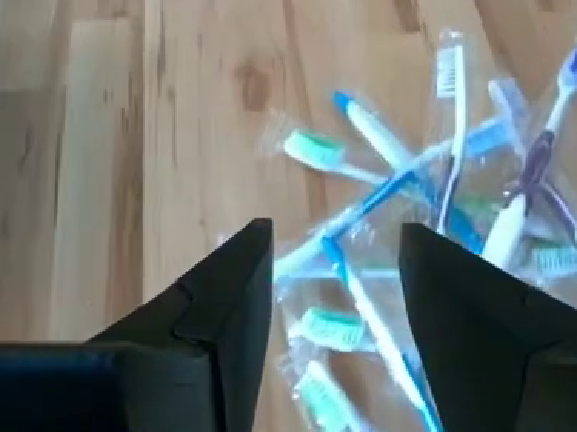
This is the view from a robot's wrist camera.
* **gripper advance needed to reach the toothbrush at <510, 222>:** 12.9 centimetres.
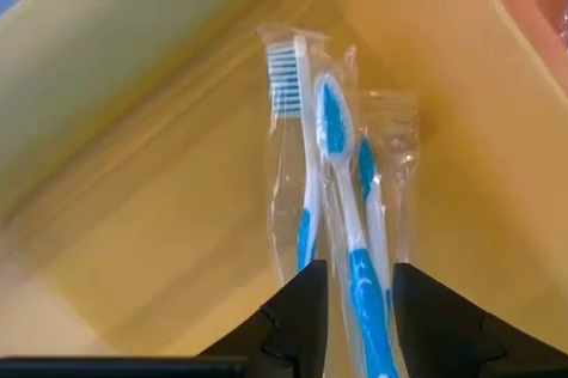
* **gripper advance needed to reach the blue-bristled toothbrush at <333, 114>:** 4.1 centimetres.
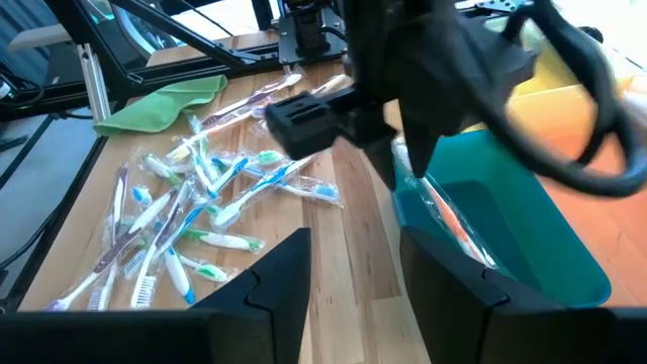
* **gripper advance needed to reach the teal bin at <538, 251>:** 15.3 centimetres.
